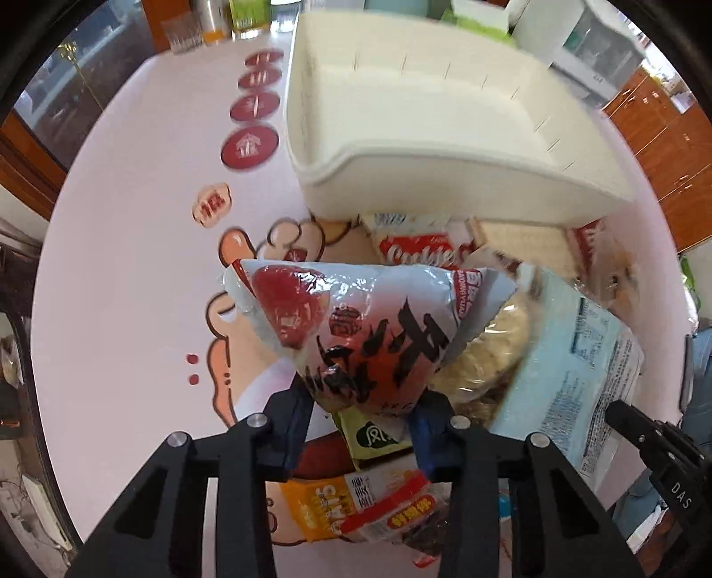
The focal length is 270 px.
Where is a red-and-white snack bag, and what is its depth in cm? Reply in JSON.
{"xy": [370, 329], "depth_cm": 8.4}
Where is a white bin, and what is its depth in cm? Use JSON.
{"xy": [445, 164], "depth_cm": 11.9}
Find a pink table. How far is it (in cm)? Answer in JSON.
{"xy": [125, 275], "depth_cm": 16.6}
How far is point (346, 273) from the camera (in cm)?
8.8
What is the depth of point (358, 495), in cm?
13.2
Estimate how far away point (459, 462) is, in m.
0.066
